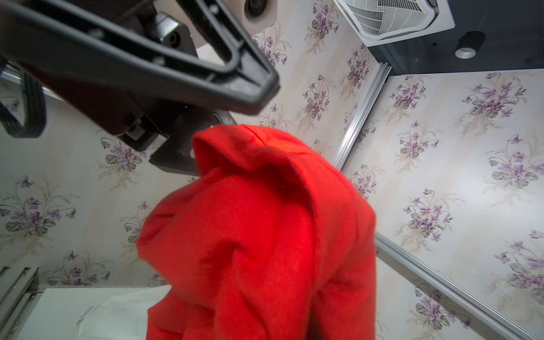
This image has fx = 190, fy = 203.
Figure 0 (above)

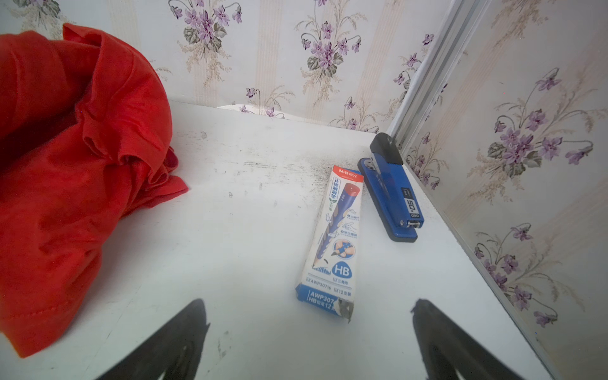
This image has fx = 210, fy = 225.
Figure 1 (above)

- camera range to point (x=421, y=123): 471 mm
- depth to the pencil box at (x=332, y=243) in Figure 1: 219 mm
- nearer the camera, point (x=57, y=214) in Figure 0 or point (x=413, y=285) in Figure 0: Point (x=57, y=214) in Figure 0
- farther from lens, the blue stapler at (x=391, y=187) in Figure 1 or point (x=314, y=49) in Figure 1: Point (x=314, y=49) in Figure 1
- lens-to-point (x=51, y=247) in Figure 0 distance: 436 mm
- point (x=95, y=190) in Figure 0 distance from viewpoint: 448 mm
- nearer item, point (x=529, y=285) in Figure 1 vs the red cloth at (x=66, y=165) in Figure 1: The red cloth at (x=66, y=165) in Figure 1
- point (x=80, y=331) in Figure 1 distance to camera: 143 mm
